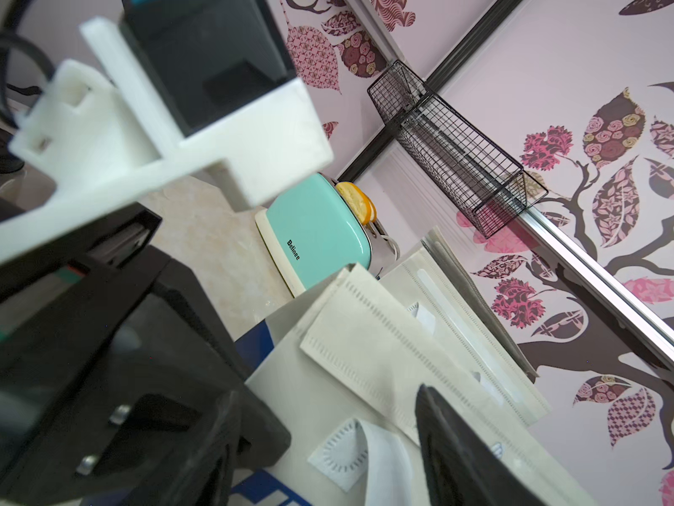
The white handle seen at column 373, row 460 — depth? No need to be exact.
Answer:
~12 cm
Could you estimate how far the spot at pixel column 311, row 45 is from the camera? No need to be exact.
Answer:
~55 cm
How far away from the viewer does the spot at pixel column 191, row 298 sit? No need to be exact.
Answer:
~11 cm
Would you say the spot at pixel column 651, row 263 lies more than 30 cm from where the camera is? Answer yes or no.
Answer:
Yes
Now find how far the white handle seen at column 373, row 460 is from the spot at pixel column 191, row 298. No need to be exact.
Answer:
~10 cm
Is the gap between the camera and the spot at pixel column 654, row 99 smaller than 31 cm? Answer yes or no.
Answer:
No
